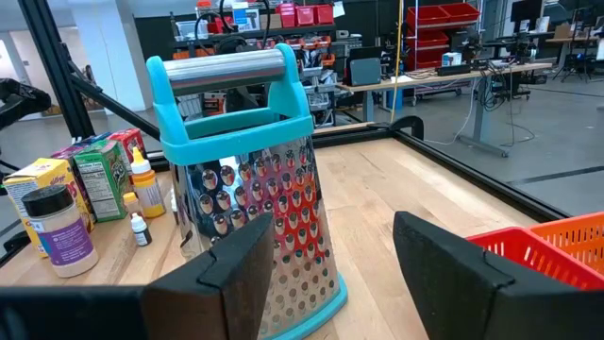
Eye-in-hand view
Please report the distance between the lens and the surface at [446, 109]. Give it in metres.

4.451 metres

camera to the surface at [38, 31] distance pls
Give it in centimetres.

57.9 centimetres

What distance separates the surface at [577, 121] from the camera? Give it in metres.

3.360 metres

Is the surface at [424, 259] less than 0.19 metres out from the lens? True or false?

True

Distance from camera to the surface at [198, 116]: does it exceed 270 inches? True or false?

False

